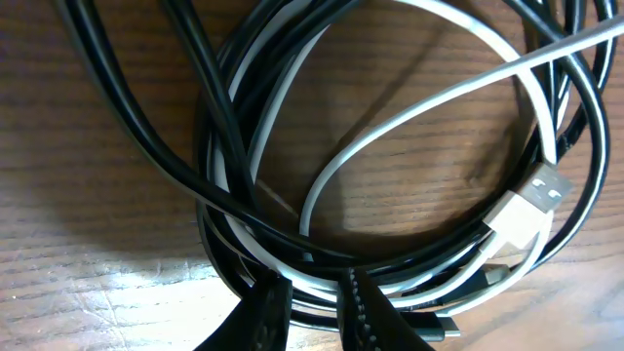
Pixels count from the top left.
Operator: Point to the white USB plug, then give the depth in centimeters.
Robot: [535, 201], 9.8 cm
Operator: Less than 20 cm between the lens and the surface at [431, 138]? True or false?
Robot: True.
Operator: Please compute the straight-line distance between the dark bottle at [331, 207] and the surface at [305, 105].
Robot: No dark bottle visible.
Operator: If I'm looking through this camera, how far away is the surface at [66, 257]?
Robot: ~8.0 cm.
